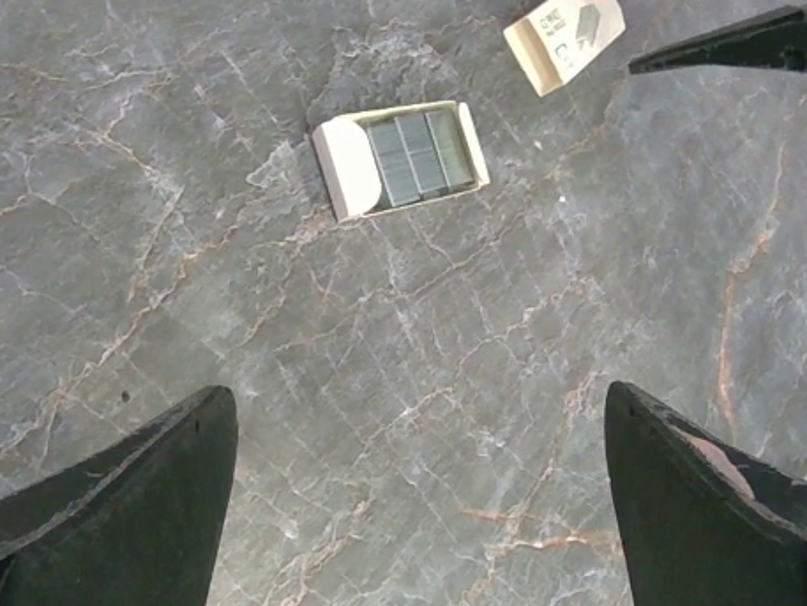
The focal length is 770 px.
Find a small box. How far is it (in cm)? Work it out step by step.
Location: (567, 30)
Edge pixels: (546, 2), (589, 63)
Size in the image = √((589 - 546)² + (63 - 2)²) = 75 px
Real size ≈ 3.0 cm
Depth = focal length · real size / size in the image = 770 · 3.0 / 75 = 30.8 cm
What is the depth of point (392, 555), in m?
0.242
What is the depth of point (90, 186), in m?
0.199
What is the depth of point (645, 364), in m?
0.335
